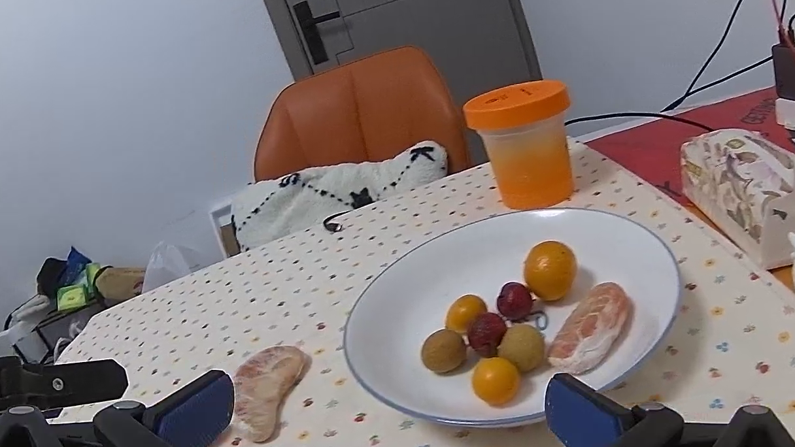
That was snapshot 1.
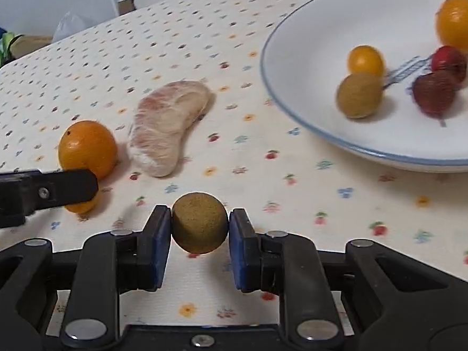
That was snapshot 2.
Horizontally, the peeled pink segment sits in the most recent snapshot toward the left.
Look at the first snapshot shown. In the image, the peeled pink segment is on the left.
